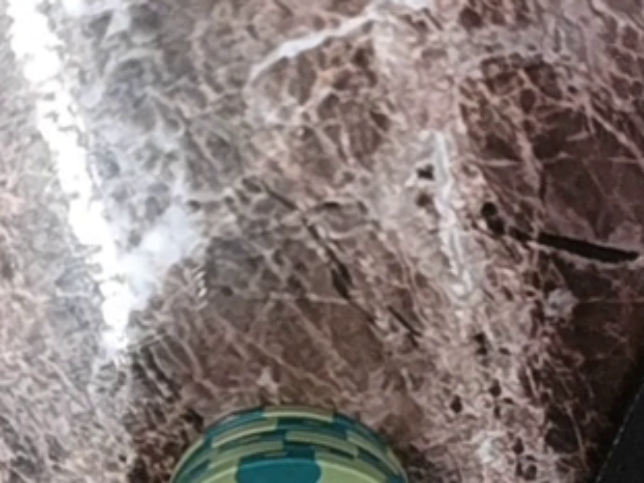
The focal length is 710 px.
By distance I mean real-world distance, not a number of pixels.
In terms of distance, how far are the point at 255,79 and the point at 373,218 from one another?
0.026m

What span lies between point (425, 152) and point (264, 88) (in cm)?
2.4

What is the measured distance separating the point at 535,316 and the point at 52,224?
73mm

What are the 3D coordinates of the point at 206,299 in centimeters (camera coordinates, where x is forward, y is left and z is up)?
(10.2, 1.7, -0.8)

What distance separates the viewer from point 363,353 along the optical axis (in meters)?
0.104

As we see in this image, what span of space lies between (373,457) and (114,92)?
0.209ft

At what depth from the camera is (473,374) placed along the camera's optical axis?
0.345ft

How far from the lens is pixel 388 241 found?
0.101 meters

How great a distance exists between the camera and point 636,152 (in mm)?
99

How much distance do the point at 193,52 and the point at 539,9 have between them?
0.050 m

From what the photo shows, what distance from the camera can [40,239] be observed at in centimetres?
10.0

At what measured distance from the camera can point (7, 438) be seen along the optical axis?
0.107m

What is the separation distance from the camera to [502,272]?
0.335ft

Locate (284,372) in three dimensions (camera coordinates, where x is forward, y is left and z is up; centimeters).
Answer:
(10.5, 0.5, -1.9)

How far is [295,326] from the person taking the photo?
103mm

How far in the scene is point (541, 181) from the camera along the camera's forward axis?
3.92 inches

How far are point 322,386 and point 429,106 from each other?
0.144 feet

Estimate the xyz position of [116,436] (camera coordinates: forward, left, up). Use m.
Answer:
(0.106, 0.032, -0.031)
